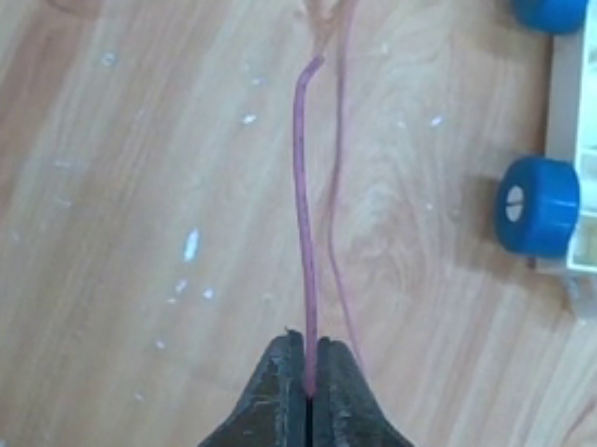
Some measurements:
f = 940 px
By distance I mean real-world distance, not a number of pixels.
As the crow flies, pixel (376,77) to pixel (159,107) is 0.062 metres.
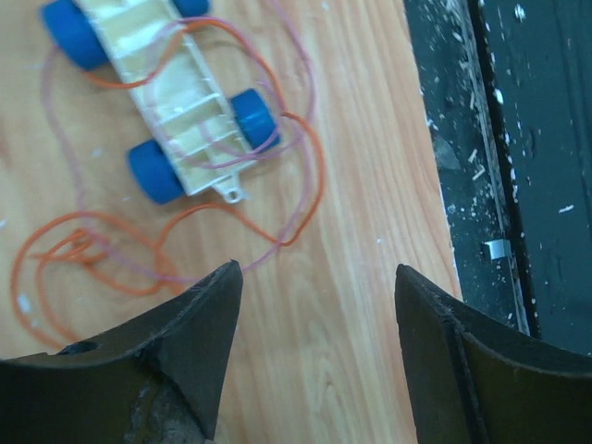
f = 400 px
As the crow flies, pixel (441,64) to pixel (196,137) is 0.134 metres.
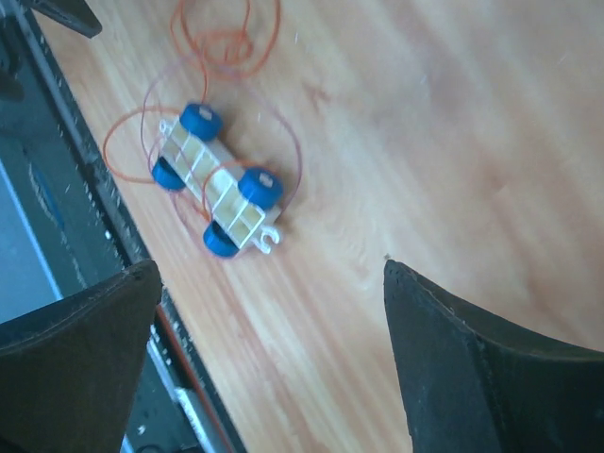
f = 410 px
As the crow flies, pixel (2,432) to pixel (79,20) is 0.210 metres.
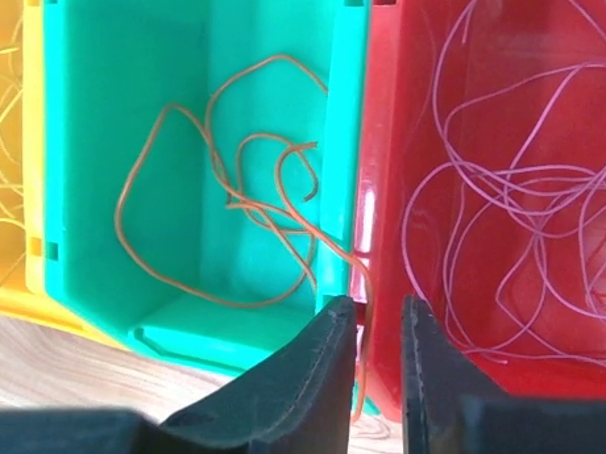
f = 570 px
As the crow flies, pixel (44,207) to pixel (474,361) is 0.171 metres.
